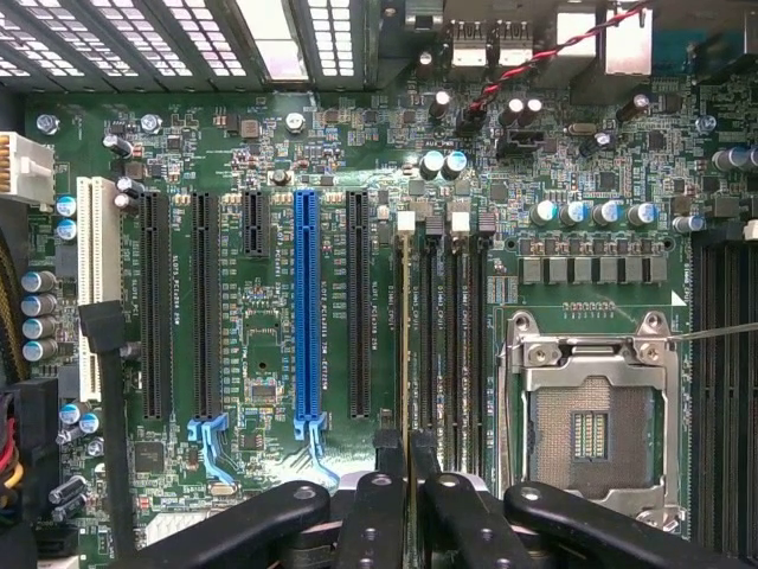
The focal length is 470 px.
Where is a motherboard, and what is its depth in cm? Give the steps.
Location: (333, 267)
Endpoints: (55, 331), (690, 299)
Size in the image = √((690 - 55)² + (331 - 299)²) = 636 px
Actual size ≈ 26.4 cm
Distance = focal length · actual size / size in the image = 470 · 26.4 / 636 = 19.5 cm
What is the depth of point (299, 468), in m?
0.19
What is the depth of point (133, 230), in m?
0.19
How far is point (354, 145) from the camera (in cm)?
19.1
